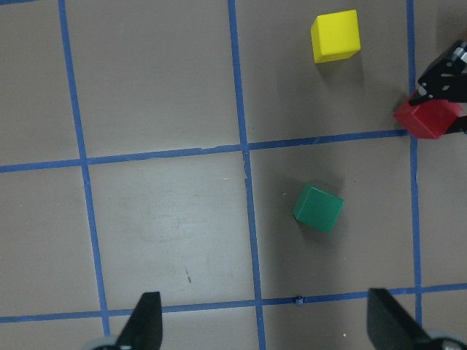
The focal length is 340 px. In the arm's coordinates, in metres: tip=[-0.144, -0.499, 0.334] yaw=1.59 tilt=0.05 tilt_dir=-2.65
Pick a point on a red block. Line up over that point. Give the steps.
Red block: at (428, 119)
Spot straight below the gripper: (251, 199)
Error right in the picture: about 0.226 m
Error up in the picture: about 0.107 m
Picture right, in the arm's axes = (cos(yaw), sin(yaw)) = (cos(1.59), sin(1.59)) = (-0.019, 1.000)
Picture up, in the arm's axes = (-sin(yaw), cos(yaw)) = (-1.000, -0.019)
Move = error right * picture right + error up * picture up = 0.226 * (-0.019, 1.000) + 0.107 * (-1.000, -0.019) = (-0.111, 0.224) m
Goal = tip + move = (-0.144, -0.499) + (-0.111, 0.224) = (-0.255, -0.275) m
Distance to move = sqrt((-0.111)^2 + 0.224^2) = 0.250 m
Lined up already (within 0.02 m)? 0.250 >= 0.02, so no
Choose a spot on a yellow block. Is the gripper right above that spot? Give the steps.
Yellow block: at (334, 30)
Spot straight below the gripper: (251, 199)
Error right in the picture: about 0.106 m
Error up in the picture: about 0.219 m
Picture right, in the arm's axes = (cos(yaw), sin(yaw)) = (cos(1.59), sin(1.59)) = (-0.019, 1.000)
Picture up, in the arm's axes = (-sin(yaw), cos(yaw)) = (-1.000, -0.019)
Move = error right * picture right + error up * picture up = 0.106 * (-0.019, 1.000) + 0.219 * (-1.000, -0.019) = (-0.221, 0.102) m
Goal = tip + move = (-0.144, -0.499) + (-0.221, 0.102) = (-0.365, -0.397) m
Distance to move = sqrt((-0.221)^2 + 0.102^2) = 0.243 m
Lined up (within 0.02 m)? 0.243 >= 0.02, so no
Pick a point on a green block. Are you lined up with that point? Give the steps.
Green block: at (317, 209)
Spot straight below the gripper: (251, 199)
Error right in the picture: about 0.086 m
Error up in the picture: about -0.008 m
Picture right, in the arm's axes = (cos(yaw), sin(yaw)) = (cos(1.59), sin(1.59)) = (-0.019, 1.000)
Picture up, in the arm's axes = (-sin(yaw), cos(yaw)) = (-1.000, -0.019)
Move = error right * picture right + error up * picture up = 0.086 * (-0.019, 1.000) + (-0.008) * (-1.000, -0.019) = (0.006, 0.086) m
Goal = tip + move = (-0.144, -0.499) + (0.006, 0.086) = (-0.138, -0.413) m
Distance to move = sqrt(0.006^2 + 0.086^2) = 0.086 m
Lined up (within 0.02 m)? 0.086 >= 0.02, so no
